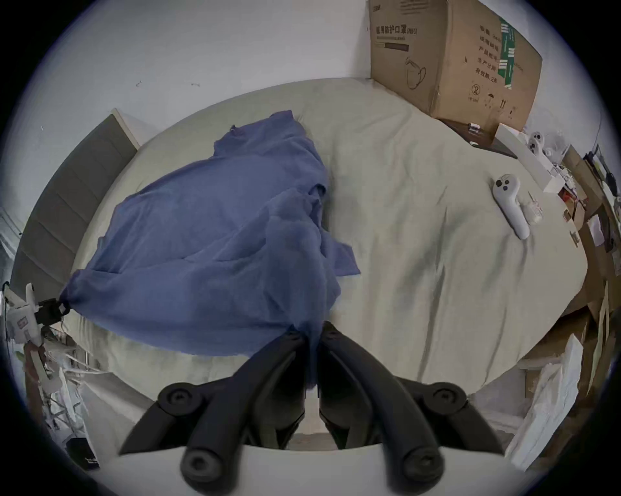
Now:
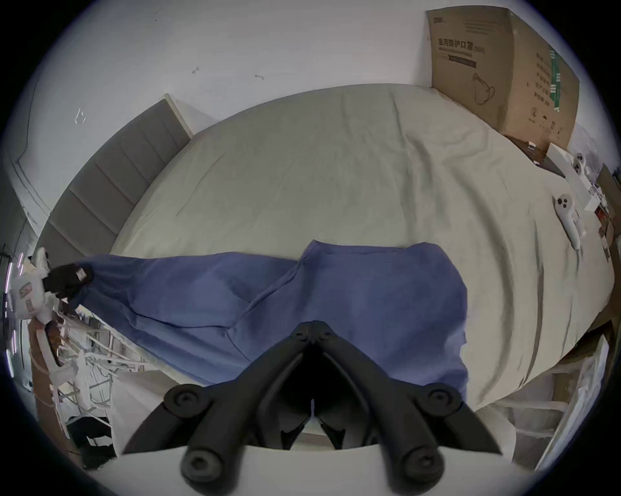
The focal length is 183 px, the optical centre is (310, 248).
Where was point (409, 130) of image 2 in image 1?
[306, 126]
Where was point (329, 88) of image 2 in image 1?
[261, 88]
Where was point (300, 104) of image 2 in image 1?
[226, 110]
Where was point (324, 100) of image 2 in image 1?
[247, 104]
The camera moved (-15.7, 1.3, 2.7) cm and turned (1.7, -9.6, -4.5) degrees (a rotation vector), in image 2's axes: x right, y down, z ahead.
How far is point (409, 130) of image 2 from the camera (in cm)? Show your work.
Match in image 1: (306, 126)
Lens distortion: too large to triangulate
Estimated depth ~ 32.5 cm
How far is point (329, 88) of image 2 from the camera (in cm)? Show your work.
Match in image 1: (261, 88)
Lens distortion: too large to triangulate
Estimated depth ~ 68.1 cm
